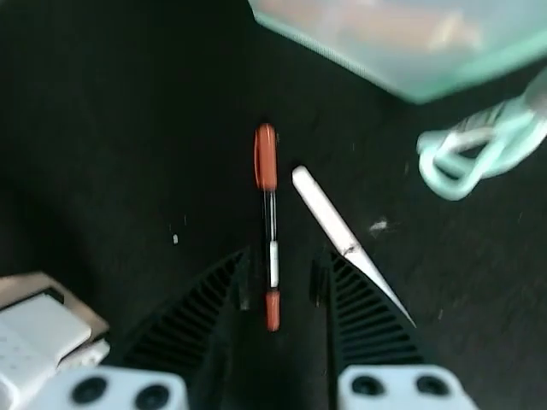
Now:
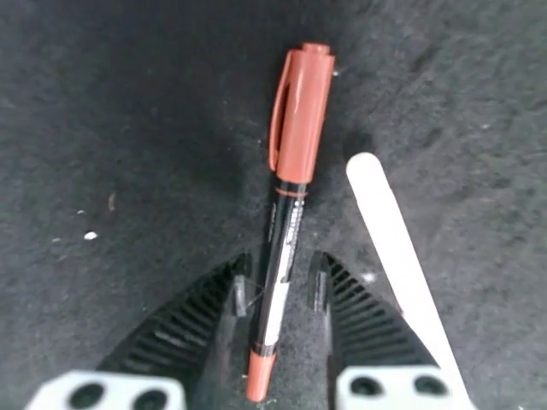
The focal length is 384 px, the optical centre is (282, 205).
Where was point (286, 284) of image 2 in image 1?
[276, 242]
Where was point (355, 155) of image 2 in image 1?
[295, 168]
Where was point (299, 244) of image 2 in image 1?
[280, 224]
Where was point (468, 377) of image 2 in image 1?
[404, 294]
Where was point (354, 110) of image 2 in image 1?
[290, 151]
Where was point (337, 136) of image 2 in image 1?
[285, 164]
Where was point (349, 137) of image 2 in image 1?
[291, 163]
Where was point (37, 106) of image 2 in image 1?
[148, 178]
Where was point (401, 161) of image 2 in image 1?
[319, 170]
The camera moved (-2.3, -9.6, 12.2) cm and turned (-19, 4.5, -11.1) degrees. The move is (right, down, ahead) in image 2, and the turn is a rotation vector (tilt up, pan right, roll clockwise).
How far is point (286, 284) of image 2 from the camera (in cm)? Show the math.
Match in image 1: (276, 242)
Lens distortion: small
Corrected for the turn = (276, 242) rotated by (19, -4.5, 11.1) degrees = (251, 109)
Disparity in y = 109 - 284 = -175 px
Pixels from centre = 109 - 205 = -96 px
Depth = (focal length * move down - pixels from centre * move ahead) / disparity = (384 * (-9.6) - (-96) * 12.2) / (-175) = (-3686.4 - (-1171.2)) / (-175) = -2515.2 / (-175) = 14.4 cm
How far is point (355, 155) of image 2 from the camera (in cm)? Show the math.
Match in image 1: (295, 168)
Lens distortion: small
Corrected for the turn = (295, 168) rotated by (19, -4.5, 11.1) degrees = (285, 31)
Disparity in y = 31 - 155 = -124 px
Pixels from centre = 31 - 205 = -174 px
Depth = (focal length * move down - pixels from centre * move ahead) / disparity = (384 * (-9.6) - (-174) * 12.2) / (-124) = (-3686.4 - (-2122.8)) / (-124) = -1563.6 / (-124) = 12.6 cm
